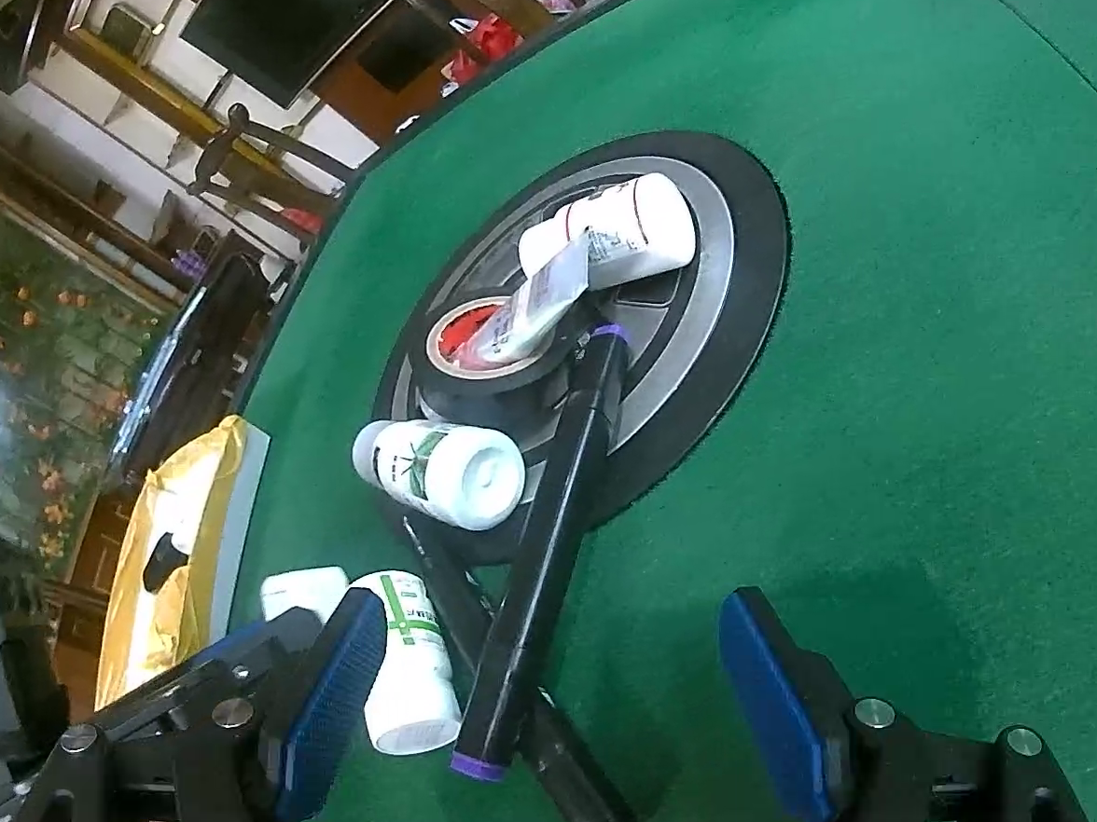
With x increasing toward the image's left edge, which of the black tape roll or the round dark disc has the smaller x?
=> the round dark disc
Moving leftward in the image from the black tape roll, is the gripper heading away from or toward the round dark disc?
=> away from
